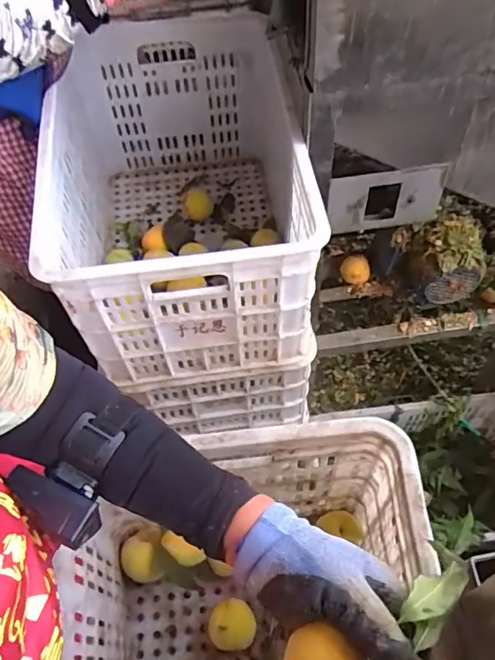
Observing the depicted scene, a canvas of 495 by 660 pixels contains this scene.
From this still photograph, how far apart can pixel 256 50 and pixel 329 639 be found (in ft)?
3.057

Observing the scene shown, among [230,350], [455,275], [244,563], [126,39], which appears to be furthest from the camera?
[455,275]

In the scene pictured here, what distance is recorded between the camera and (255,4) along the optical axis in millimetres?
937

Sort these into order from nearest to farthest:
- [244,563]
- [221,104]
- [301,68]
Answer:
[244,563], [301,68], [221,104]

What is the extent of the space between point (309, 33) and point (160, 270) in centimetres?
32.2

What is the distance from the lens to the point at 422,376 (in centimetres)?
164.3

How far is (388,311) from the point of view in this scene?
6.121 feet

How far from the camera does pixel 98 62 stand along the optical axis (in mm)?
944

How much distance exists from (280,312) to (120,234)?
42.1 centimetres

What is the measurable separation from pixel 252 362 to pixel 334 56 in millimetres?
440

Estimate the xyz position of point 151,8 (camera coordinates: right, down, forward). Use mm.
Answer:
(-158, -530, 940)

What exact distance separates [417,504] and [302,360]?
0.440m

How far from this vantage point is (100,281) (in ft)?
2.093

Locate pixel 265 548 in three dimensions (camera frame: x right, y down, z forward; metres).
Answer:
(0.012, 0.144, 0.327)

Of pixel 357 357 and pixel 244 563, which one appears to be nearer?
pixel 244 563

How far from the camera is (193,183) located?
1.110 m

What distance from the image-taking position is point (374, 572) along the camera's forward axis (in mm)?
317

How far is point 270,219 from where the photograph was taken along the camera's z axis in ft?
3.454

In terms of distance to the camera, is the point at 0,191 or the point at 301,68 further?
the point at 0,191

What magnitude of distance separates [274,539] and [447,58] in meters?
0.614

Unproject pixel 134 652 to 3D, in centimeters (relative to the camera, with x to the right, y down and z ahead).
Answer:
(-14.4, 40.9, 62.2)

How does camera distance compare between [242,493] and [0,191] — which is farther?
[0,191]

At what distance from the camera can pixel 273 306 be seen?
2.418 feet
